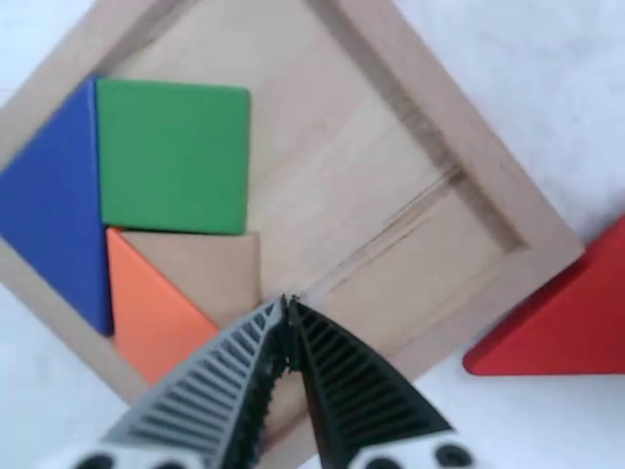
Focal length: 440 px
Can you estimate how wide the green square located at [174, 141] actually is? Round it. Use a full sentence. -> The span of the green square located at [174, 141] from edge to edge is 4 cm.
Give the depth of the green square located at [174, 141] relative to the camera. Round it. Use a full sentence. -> The distance between the camera and the green square located at [174, 141] comes out to 11 cm.
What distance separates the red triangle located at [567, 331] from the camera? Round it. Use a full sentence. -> The distance between the lens and the red triangle located at [567, 331] is 11 cm.
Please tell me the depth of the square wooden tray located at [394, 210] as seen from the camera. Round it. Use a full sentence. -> The camera depth at the square wooden tray located at [394, 210] is 12 cm.
